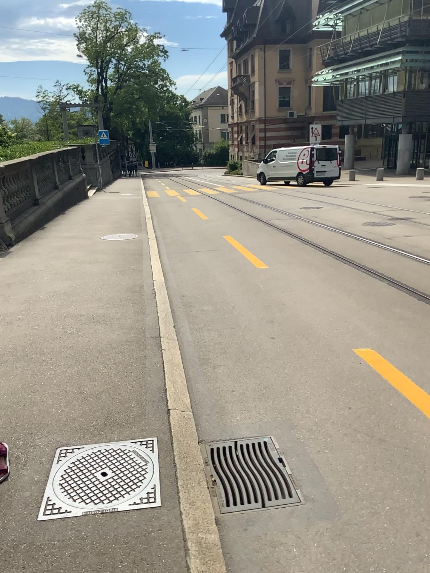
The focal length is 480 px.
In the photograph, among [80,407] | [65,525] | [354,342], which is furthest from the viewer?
[354,342]

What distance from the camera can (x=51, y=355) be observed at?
11.7ft

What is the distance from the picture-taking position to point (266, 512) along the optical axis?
2.09m

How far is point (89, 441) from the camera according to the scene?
2.48 metres

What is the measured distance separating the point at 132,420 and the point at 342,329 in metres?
2.15

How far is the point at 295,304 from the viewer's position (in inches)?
185

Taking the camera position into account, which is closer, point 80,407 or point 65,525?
point 65,525

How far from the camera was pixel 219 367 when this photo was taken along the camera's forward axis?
3498 mm

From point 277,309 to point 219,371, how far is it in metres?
1.38

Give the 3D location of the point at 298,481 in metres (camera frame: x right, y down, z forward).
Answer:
(0.40, 0.97, 2.29)

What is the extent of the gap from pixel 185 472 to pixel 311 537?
2.09ft

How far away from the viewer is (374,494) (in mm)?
2174

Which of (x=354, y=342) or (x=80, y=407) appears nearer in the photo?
(x=80, y=407)

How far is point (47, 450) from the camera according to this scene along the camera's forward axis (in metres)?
2.43

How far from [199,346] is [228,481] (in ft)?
5.29

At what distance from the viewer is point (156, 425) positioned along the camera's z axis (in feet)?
8.61

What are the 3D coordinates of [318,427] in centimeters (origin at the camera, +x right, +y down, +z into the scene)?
(59, 84, 272)

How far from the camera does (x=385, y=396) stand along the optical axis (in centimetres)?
304

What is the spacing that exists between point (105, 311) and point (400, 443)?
2.97 m

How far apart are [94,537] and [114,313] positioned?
281 cm

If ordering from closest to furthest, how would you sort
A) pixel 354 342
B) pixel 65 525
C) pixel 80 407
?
1. pixel 65 525
2. pixel 80 407
3. pixel 354 342

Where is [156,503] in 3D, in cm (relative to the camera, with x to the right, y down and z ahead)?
(-25, 96, 205)
